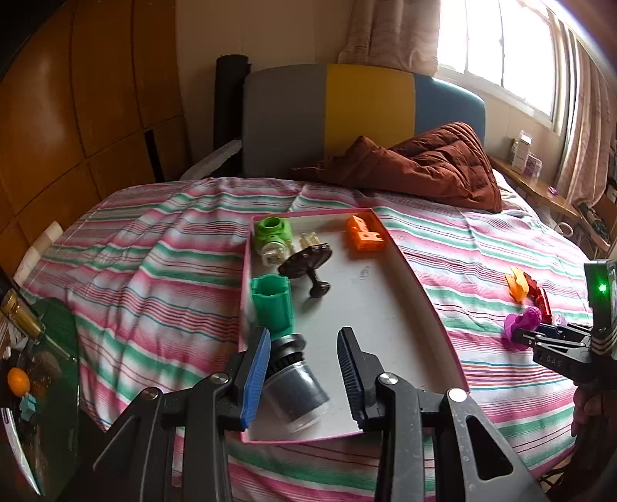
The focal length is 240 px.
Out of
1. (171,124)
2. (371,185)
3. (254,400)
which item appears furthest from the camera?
(171,124)

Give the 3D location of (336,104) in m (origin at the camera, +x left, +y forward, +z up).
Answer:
(-0.135, 0.793, 0.672)

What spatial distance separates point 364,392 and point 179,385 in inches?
7.55

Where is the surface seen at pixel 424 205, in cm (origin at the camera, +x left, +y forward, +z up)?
(-25.1, 43.5, 13.3)

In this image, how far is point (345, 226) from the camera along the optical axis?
0.359 metres

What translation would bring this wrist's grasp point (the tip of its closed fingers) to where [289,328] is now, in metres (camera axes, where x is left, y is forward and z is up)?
(0.014, 0.100, -0.023)

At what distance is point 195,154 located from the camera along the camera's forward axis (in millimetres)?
1280

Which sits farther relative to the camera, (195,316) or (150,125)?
(150,125)

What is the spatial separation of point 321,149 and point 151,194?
68.9 cm

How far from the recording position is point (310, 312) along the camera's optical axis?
0.818ft

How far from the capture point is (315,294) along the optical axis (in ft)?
0.825

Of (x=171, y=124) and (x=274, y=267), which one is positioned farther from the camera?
(x=171, y=124)

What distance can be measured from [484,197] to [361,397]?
588 mm

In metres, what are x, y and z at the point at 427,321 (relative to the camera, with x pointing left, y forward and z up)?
(-0.129, 0.219, -0.054)

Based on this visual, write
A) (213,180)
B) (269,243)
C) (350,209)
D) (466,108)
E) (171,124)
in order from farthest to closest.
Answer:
(171,124), (466,108), (213,180), (350,209), (269,243)

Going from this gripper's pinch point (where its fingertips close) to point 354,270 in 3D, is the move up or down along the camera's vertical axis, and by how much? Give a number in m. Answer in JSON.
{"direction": "up", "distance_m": 0.034}

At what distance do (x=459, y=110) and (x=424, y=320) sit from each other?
40.51 inches

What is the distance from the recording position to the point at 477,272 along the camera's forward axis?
0.297m

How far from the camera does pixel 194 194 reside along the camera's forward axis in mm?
483

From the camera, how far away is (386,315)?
0.242 meters

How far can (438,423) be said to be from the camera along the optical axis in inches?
2.37

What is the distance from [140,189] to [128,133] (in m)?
0.509

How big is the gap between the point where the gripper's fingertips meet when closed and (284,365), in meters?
0.049

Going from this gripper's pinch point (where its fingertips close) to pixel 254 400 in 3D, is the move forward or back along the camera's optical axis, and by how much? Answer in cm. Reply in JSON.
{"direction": "back", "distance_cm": 5.4}

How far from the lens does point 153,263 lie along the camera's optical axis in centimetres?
31.7

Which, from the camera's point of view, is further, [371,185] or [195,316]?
[371,185]
